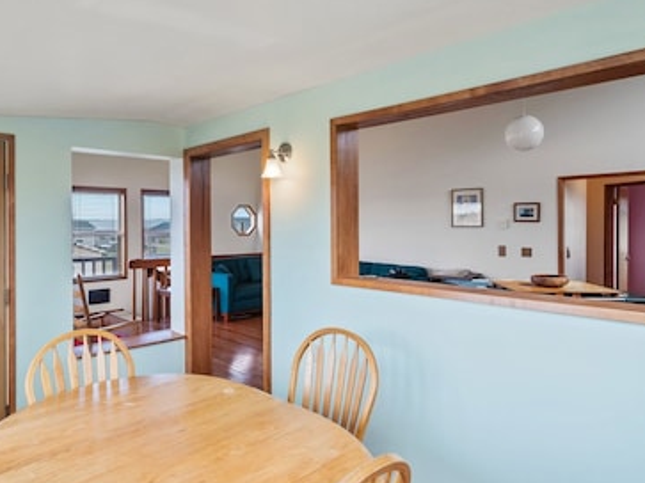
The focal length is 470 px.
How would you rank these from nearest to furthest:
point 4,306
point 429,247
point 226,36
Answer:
point 226,36
point 4,306
point 429,247

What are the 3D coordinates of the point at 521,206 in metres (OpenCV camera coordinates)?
(2.10, -0.38, 5.31)

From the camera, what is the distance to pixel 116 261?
6.65 metres

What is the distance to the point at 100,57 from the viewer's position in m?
1.92

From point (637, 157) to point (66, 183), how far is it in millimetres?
4909

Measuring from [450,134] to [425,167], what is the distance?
51 centimetres

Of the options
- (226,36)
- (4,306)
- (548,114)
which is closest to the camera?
(226,36)

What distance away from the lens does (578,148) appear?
4.96 m

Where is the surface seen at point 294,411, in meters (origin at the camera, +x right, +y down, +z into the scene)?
(-0.12, 0.65, 1.83)

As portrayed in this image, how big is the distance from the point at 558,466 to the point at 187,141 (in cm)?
315

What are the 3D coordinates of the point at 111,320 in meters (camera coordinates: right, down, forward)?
(-2.76, 1.02, 5.85)

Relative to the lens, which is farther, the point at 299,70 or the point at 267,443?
the point at 299,70

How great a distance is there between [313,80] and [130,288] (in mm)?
5187

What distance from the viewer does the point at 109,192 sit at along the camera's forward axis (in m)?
6.54

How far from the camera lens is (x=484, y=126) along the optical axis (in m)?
5.51

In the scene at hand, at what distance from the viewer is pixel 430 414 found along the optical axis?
236 centimetres

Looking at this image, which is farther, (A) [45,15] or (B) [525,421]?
(B) [525,421]

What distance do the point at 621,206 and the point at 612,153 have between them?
224cm

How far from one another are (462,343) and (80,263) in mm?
5833

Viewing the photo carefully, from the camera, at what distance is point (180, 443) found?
5.08 feet

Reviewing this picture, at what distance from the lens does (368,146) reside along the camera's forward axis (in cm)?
663

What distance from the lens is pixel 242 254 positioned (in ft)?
26.6

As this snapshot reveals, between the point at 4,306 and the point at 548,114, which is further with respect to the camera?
the point at 548,114
